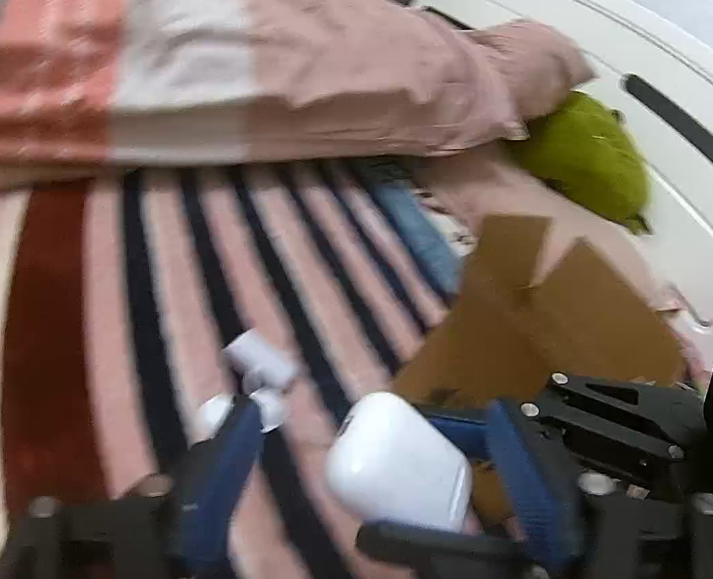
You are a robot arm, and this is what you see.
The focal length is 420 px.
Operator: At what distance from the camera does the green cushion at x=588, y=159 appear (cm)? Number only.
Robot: 67.7
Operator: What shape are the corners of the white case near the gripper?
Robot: Rounded
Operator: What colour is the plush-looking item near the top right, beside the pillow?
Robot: It is green.
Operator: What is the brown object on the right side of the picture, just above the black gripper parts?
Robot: It is an open cardboard box.
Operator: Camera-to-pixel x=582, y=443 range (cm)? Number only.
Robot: 14.3
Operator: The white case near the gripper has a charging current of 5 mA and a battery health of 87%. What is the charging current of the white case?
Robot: 5 mA
